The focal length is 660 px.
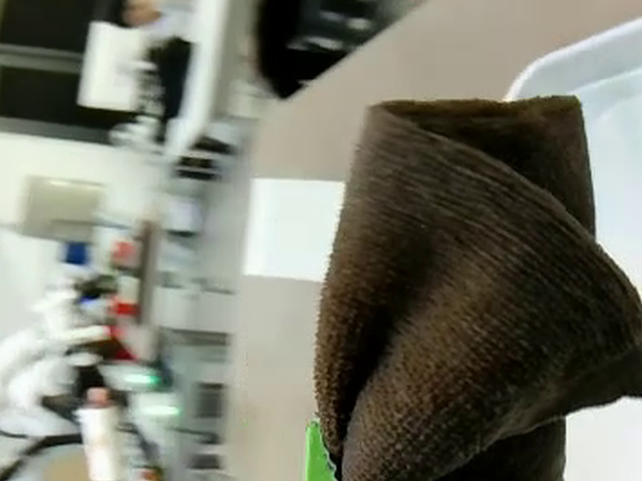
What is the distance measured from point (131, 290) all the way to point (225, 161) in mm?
2734

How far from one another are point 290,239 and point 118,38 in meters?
4.592

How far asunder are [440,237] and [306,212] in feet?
1.976

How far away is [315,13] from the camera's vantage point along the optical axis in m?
2.595

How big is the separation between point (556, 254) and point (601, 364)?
23 mm

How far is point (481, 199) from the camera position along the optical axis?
107 millimetres

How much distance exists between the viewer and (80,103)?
17.037ft

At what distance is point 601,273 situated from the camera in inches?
4.05

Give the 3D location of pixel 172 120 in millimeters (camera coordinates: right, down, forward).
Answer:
(-505, -411, 2193)

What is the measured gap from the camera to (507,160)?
119 millimetres

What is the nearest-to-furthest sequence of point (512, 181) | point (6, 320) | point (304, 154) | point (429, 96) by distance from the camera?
point (512, 181) < point (429, 96) < point (304, 154) < point (6, 320)

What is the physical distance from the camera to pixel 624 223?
0.338 m

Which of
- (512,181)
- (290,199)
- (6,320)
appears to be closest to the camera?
(512,181)

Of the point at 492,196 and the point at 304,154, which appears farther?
the point at 304,154

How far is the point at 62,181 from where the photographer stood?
516.9 cm

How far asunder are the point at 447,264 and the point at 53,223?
5.509 meters

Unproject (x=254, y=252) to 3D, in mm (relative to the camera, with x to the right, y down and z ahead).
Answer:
(-73, 13, 723)

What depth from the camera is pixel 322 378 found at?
0.396ft

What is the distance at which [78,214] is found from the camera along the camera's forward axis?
522.3 cm

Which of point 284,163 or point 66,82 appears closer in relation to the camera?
point 284,163

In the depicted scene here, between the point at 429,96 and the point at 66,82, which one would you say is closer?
the point at 429,96

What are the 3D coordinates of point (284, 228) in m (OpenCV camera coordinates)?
(-0.039, -0.013, 0.715)

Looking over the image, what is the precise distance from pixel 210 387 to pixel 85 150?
3.309 m
